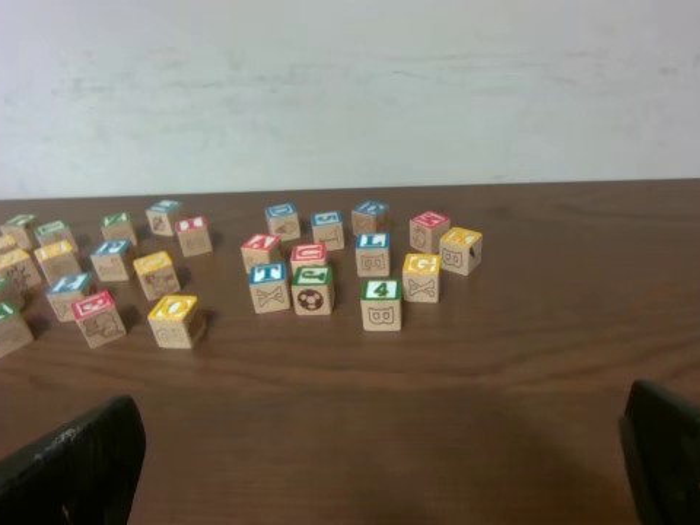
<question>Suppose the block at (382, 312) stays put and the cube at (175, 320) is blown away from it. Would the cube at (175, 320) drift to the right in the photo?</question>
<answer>no</answer>
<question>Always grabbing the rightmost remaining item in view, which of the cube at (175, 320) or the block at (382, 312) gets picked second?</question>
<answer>the cube</answer>
